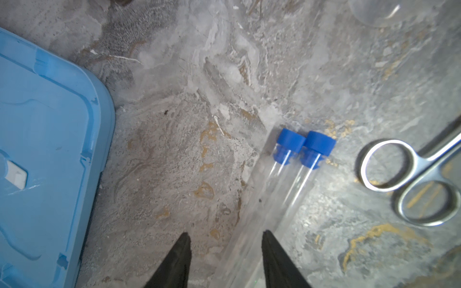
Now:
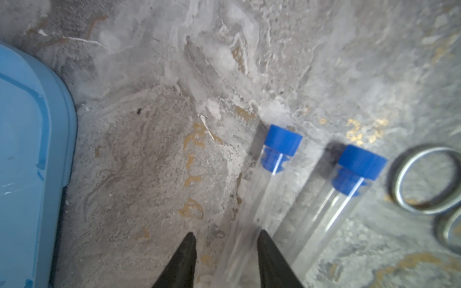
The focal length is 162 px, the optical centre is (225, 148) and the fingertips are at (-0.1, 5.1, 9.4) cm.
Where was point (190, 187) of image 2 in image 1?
[204, 172]
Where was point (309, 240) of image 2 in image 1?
[297, 214]
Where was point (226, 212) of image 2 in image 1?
[232, 193]
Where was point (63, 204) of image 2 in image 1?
[97, 188]
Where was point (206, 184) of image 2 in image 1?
[216, 170]
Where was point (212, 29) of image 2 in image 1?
[225, 52]
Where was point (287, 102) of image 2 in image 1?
[279, 107]
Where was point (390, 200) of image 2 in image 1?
[359, 181]
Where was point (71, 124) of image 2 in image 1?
[112, 122]
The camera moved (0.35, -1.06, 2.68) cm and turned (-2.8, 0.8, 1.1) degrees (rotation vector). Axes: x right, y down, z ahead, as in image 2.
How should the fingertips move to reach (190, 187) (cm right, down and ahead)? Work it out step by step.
Same point in image 1: (204, 172)
Lens distortion: small
Without the rotation = (204, 172) rotated by (2.8, -0.8, -1.1) degrees = (202, 164)
Disparity in y = 164 - 187 = -23 px
Pixels from centre = 164 - 148 = 16 px
Depth = (focal length * move down - pixels from centre * move ahead) / disparity = (162 * (-1.06) - 16 * 2.68) / (-23) = (-171.72 - 42.88) / (-23) = -214.6 / (-23) = 9.3 cm
Right of the camera ≈ -2.0 cm
Down from the camera ≈ 2.1 cm
From the fingertips = (right, down, depth) - fingertips = (-2.0, 2.1, 9.3) - (-0.1, 5.1, 9.4) = (-1.9, -3.0, -0.1) cm
Between the fingers? no
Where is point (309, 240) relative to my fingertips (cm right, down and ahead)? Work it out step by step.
Same point in image 1: (297, 214)
Lens distortion: small
Without the rotation = (297, 214) rotated by (2.8, -0.8, -1.1) degrees = (294, 203)
Disparity in y = 203 - 240 = -37 px
Pixels from centre = 203 - 148 = 55 px
Depth = (focal length * move down - pixels from centre * move ahead) / disparity = (162 * (-1.06) - 55 * 2.68) / (-37) = (-171.72 - 147.4) / (-37) = -319.12 / (-37) = 8.6 cm
Right of the camera ≈ 4.5 cm
Down from the camera ≈ 4.6 cm
From the fingertips = (right, down, depth) - fingertips = (4.5, 4.6, 8.6) - (-0.1, 5.1, 9.4) = (4.6, -0.5, -0.8) cm
Between the fingers? maybe
